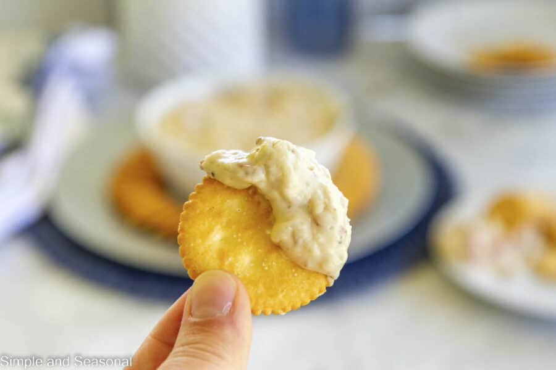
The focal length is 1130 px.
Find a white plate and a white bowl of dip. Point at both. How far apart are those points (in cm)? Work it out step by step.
White plate: at (161, 255), depth ≈ 75.0 cm
White bowl of dip: at (239, 129), depth ≈ 81.5 cm
Offset across the image ≈ 10.1 cm
Depth offset = 81.5 − 75.0 = 6.5 cm
Straight-line distance = √(offset across the image² + depth offset²) = √(10.1² + 6.5²) = 12.0 cm
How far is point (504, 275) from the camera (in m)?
0.73
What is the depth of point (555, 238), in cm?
76.1
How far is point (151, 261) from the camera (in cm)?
74.3
